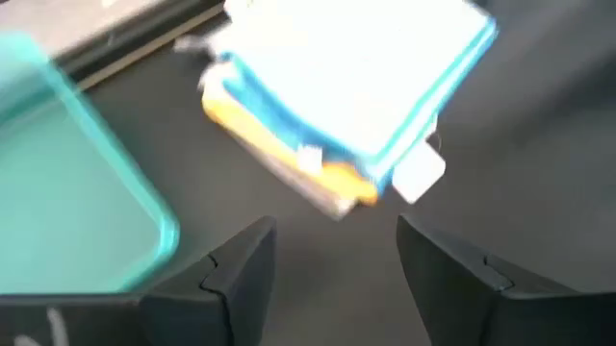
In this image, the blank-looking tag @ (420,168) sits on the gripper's right.
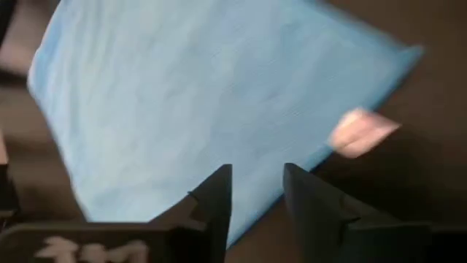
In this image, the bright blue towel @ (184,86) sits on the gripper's left.
